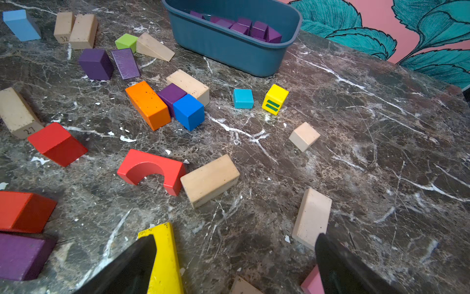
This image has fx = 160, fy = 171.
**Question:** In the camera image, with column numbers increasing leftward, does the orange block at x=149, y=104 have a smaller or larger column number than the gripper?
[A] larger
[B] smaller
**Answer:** [A]

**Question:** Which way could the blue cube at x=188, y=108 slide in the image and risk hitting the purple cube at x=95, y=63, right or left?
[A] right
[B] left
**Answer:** [B]

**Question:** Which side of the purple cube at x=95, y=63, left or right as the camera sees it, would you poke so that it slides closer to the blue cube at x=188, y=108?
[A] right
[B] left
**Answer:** [B]

